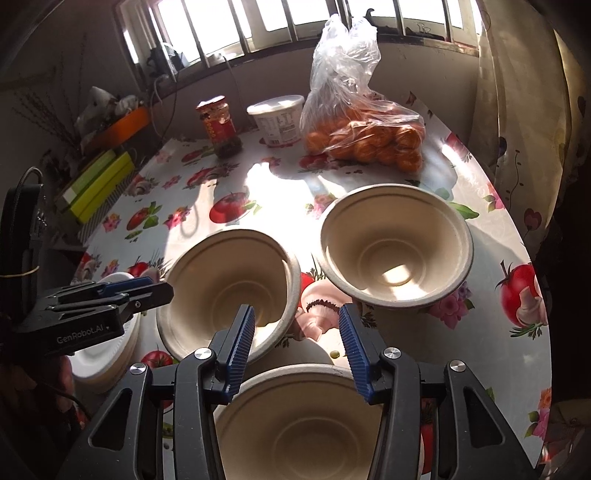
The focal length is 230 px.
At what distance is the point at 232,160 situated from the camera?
443 millimetres

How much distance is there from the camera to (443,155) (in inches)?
11.44

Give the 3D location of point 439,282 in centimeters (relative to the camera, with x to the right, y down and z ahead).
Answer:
(11.3, 2.4, 15.1)

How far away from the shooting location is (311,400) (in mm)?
129

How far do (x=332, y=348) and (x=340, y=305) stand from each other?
0.040 m

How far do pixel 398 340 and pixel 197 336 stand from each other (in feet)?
0.568

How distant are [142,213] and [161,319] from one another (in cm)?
34.9

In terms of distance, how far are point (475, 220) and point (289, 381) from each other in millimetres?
265

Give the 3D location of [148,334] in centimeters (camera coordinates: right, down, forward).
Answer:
(-17.2, 9.8, 21.3)

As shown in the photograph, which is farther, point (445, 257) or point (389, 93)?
point (389, 93)

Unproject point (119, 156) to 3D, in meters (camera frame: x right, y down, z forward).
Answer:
(-0.574, -0.308, 0.529)

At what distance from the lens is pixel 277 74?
482 mm

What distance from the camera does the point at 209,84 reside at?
0.518m

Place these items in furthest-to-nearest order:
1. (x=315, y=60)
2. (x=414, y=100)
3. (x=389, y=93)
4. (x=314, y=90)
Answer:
(x=389, y=93) → (x=414, y=100) → (x=314, y=90) → (x=315, y=60)

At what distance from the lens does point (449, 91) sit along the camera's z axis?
15.02 inches

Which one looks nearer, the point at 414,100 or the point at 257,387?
the point at 257,387

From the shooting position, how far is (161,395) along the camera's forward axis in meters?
0.061

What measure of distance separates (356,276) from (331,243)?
3.9cm

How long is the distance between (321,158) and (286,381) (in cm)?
34.3

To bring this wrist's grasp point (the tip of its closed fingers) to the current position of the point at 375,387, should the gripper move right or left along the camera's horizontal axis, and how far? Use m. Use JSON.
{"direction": "right", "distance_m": 0.027}

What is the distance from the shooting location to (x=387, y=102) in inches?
12.05

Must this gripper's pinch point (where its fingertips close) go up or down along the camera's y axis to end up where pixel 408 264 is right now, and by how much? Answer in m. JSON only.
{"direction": "up", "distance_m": 0.024}

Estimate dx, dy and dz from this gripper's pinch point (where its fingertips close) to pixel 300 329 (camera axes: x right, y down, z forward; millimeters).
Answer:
(4, 31, 59)

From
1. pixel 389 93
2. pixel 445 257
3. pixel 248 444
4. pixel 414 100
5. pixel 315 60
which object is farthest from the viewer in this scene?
pixel 389 93

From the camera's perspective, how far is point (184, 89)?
1.740 feet

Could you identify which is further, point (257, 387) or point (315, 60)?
point (315, 60)

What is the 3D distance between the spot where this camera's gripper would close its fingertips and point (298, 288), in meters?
0.030
